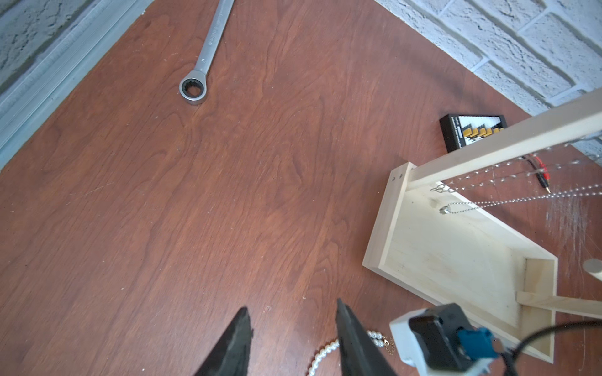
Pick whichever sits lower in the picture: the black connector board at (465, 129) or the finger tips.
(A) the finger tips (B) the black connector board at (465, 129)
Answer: A
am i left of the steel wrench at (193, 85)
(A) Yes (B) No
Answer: B
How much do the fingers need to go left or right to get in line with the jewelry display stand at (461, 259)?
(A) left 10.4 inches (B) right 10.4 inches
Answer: B
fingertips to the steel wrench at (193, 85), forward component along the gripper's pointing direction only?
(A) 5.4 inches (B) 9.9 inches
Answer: B
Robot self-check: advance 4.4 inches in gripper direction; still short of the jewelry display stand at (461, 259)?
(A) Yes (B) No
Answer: A
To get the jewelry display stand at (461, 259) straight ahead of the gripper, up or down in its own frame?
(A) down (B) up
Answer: A
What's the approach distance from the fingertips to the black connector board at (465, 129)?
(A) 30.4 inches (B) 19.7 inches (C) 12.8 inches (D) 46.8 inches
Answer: C
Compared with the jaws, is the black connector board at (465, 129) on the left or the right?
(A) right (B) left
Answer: A
